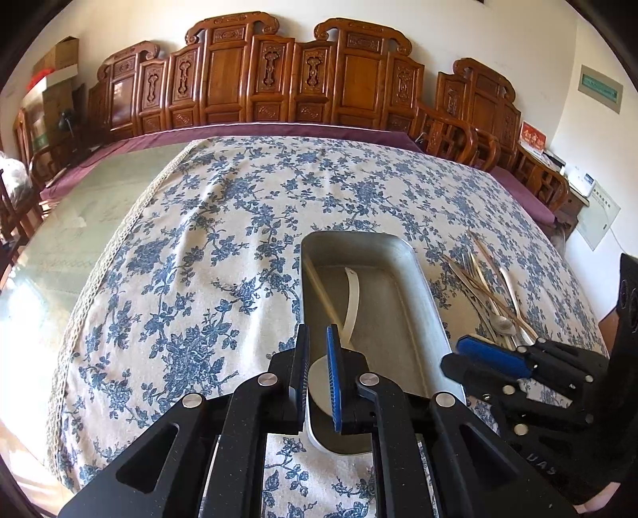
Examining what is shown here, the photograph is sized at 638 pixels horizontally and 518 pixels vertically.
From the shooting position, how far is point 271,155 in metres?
0.498

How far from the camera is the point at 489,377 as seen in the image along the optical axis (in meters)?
0.104

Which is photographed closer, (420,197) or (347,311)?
(347,311)

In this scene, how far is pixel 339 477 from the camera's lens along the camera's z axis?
14.4 centimetres

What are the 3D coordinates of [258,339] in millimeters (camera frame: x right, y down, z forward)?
(-57, 65, 222)

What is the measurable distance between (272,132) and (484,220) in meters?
0.902

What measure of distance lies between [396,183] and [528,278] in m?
0.329

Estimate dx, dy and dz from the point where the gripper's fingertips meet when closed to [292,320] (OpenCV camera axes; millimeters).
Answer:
(-26, 15, 110)

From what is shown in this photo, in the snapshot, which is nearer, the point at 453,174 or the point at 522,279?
the point at 522,279

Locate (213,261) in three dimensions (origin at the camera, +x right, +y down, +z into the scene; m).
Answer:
(-0.130, -0.012, 0.284)

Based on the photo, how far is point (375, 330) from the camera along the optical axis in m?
0.243

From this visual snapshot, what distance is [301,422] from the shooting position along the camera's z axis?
2.65 inches

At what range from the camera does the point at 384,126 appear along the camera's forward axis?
1118 mm

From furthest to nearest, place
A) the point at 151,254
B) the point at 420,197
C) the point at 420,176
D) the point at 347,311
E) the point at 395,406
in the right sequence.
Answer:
the point at 420,176
the point at 420,197
the point at 151,254
the point at 347,311
the point at 395,406

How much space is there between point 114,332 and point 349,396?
270 millimetres

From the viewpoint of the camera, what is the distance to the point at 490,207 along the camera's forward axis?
0.484 m

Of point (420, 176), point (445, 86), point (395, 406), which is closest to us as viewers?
point (395, 406)

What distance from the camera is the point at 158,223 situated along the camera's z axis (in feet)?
1.048

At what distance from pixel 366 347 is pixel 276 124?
45.51 inches

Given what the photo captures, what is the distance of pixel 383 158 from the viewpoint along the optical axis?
558 millimetres

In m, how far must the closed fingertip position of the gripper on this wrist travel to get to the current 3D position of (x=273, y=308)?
0.125

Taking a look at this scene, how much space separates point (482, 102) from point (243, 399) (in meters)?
1.738

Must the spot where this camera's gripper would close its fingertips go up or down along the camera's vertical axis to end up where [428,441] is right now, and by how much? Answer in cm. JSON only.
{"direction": "down", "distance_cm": 1.9}

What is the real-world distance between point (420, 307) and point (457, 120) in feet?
2.980

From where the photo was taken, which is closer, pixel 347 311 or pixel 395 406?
pixel 395 406

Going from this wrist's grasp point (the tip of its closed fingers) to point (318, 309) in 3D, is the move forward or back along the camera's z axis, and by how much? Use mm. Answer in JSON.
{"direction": "forward", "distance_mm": 116}

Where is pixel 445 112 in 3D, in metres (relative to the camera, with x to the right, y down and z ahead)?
(0.729, -0.913, 1.049)
